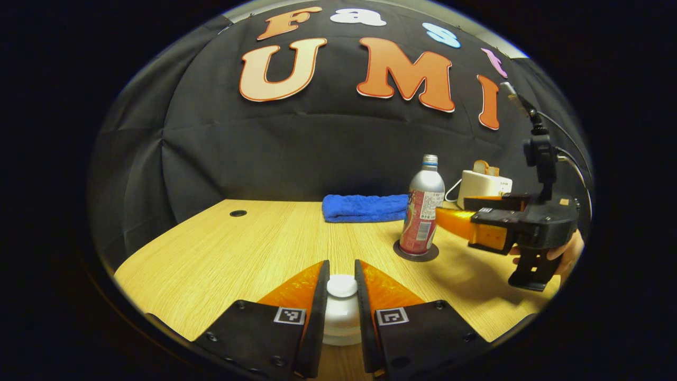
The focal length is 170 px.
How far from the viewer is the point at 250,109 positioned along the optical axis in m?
0.444

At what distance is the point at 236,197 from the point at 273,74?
0.521 meters

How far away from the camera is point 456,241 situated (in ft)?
1.062

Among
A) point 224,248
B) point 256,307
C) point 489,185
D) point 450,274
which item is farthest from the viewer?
point 489,185

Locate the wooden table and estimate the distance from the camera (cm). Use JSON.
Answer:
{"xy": [222, 248], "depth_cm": 26.9}

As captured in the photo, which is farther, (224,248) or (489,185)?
(489,185)

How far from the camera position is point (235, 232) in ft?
1.142

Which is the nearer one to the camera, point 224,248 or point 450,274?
point 450,274

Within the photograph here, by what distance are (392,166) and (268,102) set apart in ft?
1.565

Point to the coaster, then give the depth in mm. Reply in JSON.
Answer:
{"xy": [430, 254], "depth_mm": 281}

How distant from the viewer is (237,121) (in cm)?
45.4

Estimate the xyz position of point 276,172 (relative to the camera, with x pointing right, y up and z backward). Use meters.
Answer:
(-0.213, 0.096, -0.547)

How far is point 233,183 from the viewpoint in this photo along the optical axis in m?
0.545

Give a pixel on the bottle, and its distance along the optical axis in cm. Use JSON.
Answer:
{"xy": [423, 211], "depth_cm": 25.0}

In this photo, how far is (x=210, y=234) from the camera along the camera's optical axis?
316 mm

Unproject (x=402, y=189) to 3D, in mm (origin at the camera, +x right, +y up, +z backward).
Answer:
(218, 35, -587)

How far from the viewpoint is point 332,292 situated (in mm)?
96

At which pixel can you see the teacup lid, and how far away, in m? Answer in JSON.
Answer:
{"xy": [341, 286], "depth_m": 0.102}

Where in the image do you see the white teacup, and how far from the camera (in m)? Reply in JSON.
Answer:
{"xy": [341, 325], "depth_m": 0.077}

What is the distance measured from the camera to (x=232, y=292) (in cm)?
16.8

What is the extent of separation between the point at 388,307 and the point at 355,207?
1.428ft

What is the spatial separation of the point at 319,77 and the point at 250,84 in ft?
0.791
